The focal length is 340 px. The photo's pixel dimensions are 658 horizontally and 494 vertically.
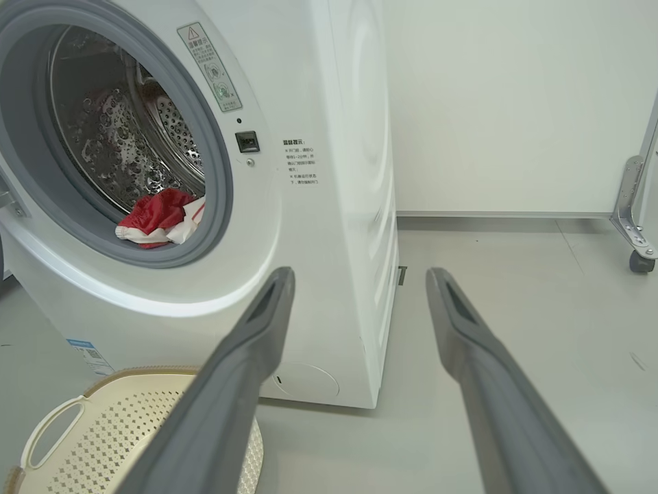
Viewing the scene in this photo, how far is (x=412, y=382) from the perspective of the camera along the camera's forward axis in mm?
638

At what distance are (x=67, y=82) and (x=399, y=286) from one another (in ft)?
2.56

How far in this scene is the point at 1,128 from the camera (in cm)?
45.2

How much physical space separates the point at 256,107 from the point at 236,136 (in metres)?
0.04

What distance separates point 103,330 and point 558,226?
3.991 ft

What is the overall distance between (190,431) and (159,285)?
0.54 meters

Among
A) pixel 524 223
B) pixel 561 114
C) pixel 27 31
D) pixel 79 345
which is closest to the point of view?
pixel 27 31

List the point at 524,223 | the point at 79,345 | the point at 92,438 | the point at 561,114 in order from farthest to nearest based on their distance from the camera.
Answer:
the point at 524,223 > the point at 561,114 > the point at 79,345 > the point at 92,438

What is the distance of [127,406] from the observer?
578 millimetres

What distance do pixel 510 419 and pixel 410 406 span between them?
0.61m

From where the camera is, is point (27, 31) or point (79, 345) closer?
point (27, 31)

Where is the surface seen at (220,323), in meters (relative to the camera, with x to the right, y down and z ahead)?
(-0.169, 0.118, 0.518)

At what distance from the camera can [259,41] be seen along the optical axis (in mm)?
305

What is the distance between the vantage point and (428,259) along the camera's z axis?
0.97 metres

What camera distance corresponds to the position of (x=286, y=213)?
0.39m

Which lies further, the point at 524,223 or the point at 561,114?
the point at 524,223

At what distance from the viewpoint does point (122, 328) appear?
23.39 inches

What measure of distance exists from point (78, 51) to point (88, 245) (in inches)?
11.74

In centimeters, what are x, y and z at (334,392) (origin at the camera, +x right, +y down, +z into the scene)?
(0.7, 25.0, 56.2)

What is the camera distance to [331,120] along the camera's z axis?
1.097ft

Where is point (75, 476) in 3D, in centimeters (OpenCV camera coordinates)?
(-38.8, 34.8, 48.3)

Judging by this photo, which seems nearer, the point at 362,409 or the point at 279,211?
the point at 279,211

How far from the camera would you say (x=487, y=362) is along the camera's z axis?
0.07m
